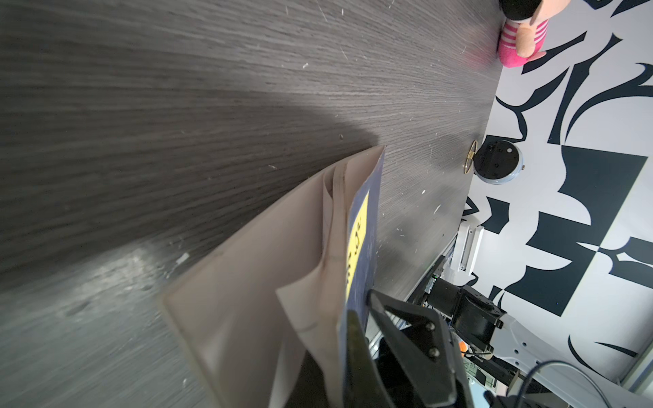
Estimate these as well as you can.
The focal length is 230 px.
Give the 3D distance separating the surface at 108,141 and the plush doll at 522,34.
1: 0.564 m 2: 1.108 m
1
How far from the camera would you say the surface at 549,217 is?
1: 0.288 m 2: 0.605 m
2
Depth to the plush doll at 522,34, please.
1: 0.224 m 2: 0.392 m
2
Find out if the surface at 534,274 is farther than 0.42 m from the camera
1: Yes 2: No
1
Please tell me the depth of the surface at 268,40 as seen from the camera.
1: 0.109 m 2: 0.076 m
1
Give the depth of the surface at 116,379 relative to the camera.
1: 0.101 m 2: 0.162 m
1
